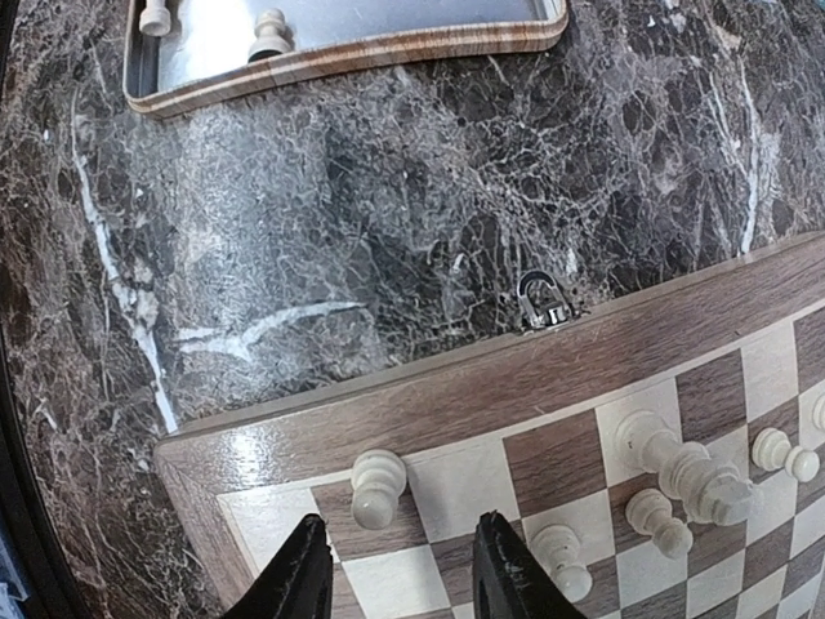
Question: Give me the fingertip distance to the checkered board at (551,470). Report lengths in inches. No need to be exact. Digits only.
Answer: 2

